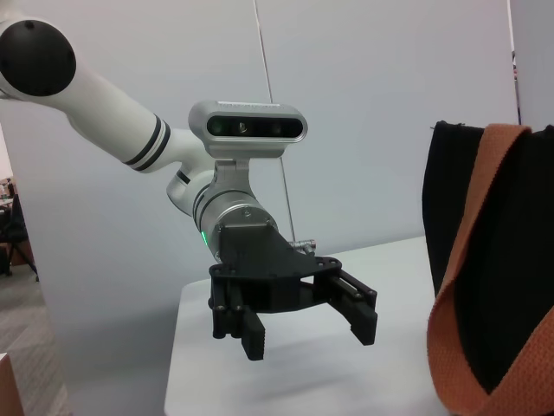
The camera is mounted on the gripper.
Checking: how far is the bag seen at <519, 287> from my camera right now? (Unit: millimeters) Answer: 259 millimetres
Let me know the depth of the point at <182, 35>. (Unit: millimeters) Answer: 767 millimetres
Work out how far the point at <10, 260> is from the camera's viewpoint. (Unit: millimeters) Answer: 4004 millimetres
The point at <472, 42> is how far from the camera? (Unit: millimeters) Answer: 853 millimetres
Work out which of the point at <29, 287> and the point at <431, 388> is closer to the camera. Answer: the point at <431, 388>
